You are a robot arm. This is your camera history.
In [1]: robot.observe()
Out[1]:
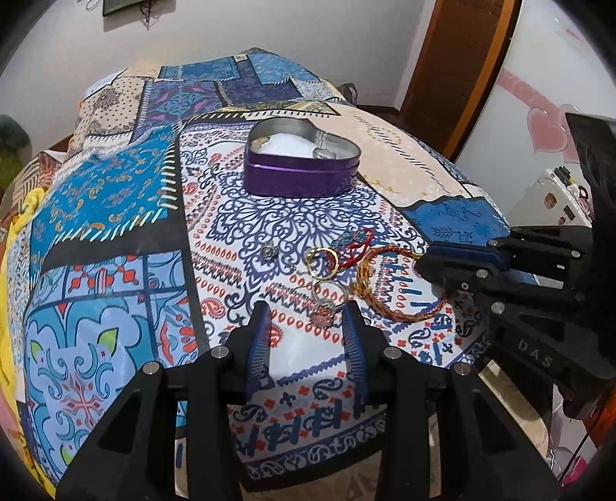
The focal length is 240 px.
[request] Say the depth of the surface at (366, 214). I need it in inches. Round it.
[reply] Around 7 in
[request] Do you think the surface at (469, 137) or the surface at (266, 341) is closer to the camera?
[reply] The surface at (266, 341)
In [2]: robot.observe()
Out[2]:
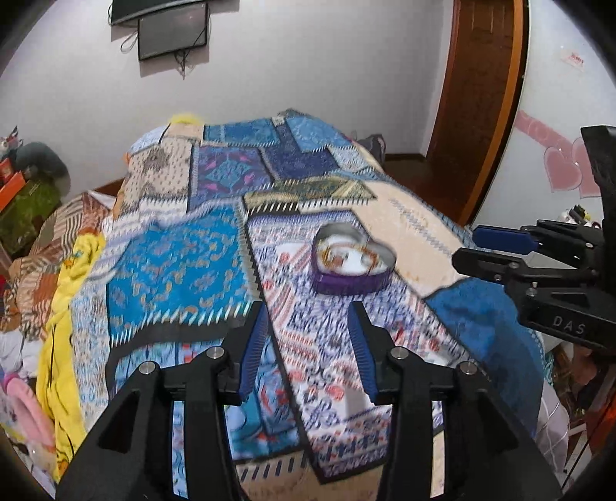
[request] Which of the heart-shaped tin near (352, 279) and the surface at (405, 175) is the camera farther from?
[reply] The surface at (405, 175)
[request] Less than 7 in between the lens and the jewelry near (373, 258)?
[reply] No
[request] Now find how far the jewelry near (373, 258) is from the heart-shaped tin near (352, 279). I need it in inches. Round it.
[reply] Around 2 in
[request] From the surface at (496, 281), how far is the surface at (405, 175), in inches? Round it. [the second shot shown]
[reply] Around 78 in
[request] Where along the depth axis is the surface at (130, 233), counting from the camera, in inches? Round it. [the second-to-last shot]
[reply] Around 5 in
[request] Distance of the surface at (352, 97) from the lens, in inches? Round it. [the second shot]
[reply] Around 57 in
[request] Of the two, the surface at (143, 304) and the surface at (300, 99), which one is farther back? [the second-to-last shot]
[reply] The surface at (300, 99)
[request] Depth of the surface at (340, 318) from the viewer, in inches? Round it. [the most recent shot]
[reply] Around 9 in
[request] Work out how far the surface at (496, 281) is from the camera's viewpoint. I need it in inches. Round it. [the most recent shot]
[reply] Around 4 in
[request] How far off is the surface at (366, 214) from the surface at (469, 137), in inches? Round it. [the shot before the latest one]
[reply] Around 46 in
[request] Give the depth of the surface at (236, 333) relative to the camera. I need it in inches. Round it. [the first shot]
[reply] Around 4 in
